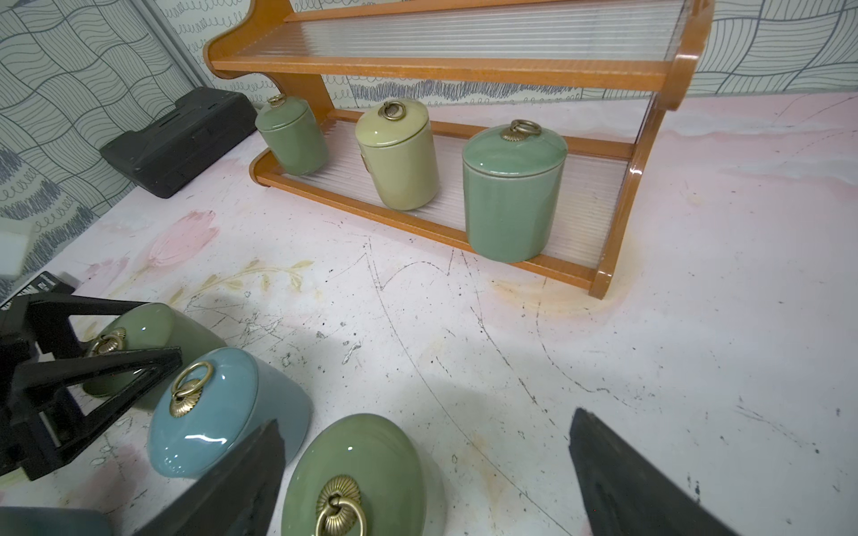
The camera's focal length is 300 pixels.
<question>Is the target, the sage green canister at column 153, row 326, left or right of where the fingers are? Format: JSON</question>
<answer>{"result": "left"}</answer>
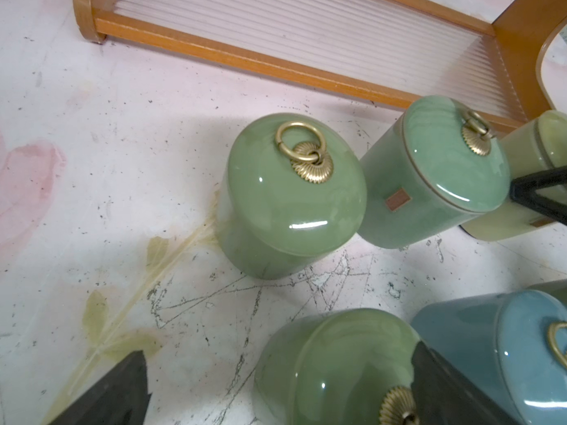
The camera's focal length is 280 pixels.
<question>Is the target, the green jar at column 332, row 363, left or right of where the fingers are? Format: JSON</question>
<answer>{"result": "right"}</answer>
